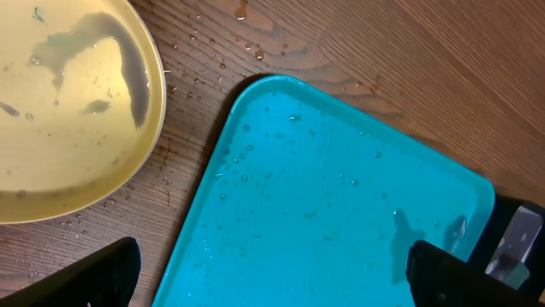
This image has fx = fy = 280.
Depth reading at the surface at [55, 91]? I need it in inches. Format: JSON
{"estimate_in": 7.9}
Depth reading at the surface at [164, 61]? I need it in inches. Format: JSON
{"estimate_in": 8.9}
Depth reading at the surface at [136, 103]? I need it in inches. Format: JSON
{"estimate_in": 8.6}
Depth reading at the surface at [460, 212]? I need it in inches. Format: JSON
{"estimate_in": 15.7}
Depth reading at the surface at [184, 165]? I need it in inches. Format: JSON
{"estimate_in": 9.8}
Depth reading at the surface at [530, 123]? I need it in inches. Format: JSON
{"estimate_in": 16.3}
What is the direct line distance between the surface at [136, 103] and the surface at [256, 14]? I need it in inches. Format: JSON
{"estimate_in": 5.0}
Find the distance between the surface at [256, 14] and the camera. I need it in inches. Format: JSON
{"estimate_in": 9.5}
